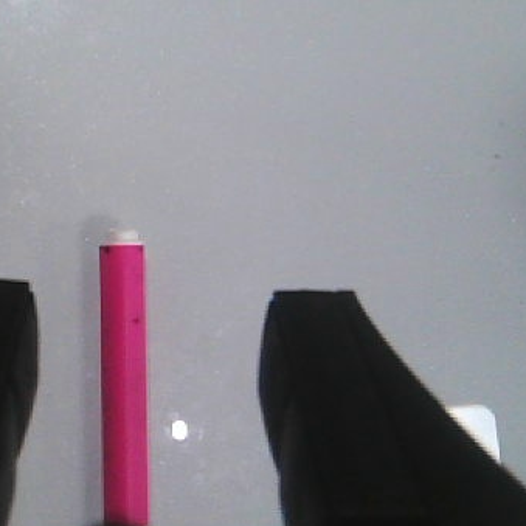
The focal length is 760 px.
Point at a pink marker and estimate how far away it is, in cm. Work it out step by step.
Location: (123, 258)
Edge pixels: (121, 231), (126, 523)
Apparent size = sqrt((126 - 121)**2 + (523 - 231)**2) = 292 px
Actual size ~ 9.8 cm
Distance from the camera = focal length * actual size / apparent size = 760 * 9.8 / 292 = 25.5 cm
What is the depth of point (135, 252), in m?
0.262
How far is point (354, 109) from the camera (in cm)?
28.9
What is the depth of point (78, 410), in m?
0.268
